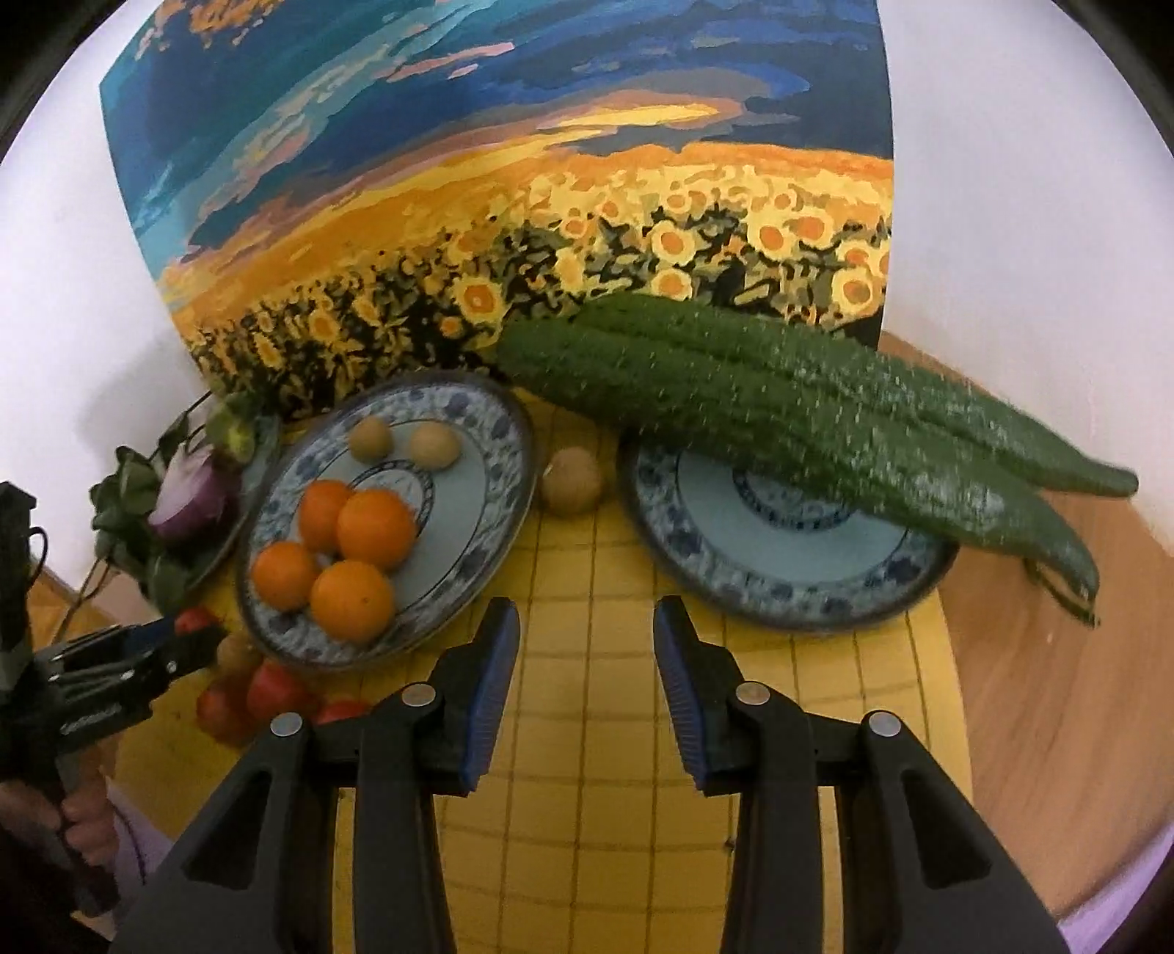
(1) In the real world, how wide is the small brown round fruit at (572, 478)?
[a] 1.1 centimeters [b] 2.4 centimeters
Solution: [b] 2.4 centimeters
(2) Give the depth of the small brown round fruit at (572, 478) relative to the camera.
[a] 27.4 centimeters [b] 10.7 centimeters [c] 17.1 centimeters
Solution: [c] 17.1 centimeters
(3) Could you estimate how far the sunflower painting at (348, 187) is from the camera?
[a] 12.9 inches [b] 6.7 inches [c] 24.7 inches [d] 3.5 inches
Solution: [b] 6.7 inches
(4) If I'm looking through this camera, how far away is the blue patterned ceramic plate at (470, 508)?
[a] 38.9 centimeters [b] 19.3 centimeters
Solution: [b] 19.3 centimeters
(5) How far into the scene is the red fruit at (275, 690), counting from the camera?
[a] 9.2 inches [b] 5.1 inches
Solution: [b] 5.1 inches
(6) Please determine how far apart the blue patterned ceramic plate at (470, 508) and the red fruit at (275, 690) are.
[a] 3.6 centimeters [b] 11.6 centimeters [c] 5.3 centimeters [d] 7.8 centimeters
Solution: [b] 11.6 centimeters
